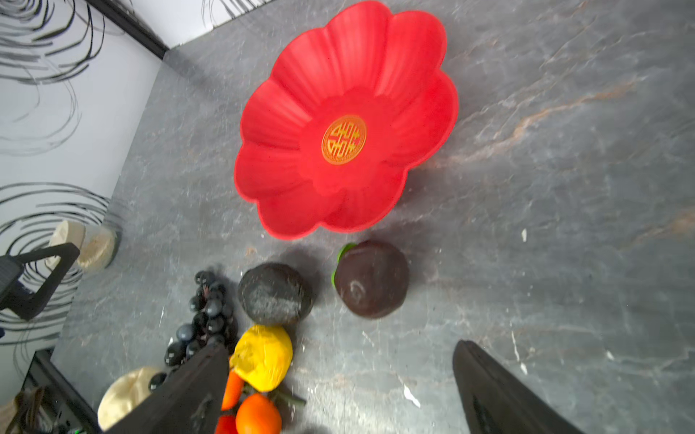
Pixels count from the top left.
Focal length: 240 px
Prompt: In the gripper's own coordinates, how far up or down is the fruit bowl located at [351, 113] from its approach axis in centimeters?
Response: 5.8 centimetres up

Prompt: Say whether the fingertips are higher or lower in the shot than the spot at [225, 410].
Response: Higher

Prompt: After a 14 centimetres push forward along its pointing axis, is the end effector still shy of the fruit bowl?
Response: Yes

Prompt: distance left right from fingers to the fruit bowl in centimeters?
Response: 1.8 centimetres to the right

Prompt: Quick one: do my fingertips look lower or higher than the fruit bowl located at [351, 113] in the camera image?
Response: Lower

